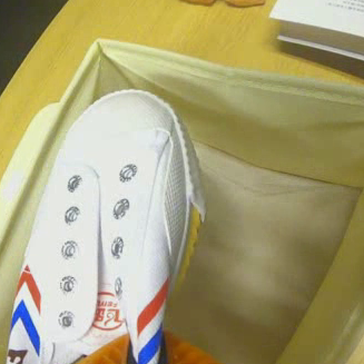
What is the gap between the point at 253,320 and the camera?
299mm

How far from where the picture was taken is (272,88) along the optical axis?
0.619 ft

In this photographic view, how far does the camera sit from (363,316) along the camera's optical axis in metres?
0.139

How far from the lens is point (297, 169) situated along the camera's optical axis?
0.995 ft

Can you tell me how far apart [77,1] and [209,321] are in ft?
1.806

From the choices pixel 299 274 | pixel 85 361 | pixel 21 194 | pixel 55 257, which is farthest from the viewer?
pixel 299 274

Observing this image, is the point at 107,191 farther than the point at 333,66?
No

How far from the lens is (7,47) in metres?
0.801

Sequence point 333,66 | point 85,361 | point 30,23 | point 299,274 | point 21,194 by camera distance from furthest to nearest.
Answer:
point 30,23 > point 333,66 > point 299,274 > point 21,194 > point 85,361

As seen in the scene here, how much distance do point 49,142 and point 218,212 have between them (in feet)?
0.576

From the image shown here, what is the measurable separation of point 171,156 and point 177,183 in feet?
0.041

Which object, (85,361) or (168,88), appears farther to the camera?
(168,88)

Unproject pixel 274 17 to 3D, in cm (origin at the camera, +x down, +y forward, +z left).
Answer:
(-17.7, 30.4, -9.0)

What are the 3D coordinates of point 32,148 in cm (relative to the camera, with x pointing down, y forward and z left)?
(-5.0, 43.4, 18.8)

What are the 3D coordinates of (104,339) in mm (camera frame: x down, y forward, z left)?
(70, 128, 29)

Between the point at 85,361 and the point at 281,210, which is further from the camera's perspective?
the point at 281,210

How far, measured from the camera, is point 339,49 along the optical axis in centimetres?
29.6

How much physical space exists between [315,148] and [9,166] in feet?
1.225

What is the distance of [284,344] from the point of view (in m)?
0.285

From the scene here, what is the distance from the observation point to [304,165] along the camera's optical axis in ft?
0.948

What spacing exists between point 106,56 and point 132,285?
0.177 metres

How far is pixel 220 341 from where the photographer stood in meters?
0.302
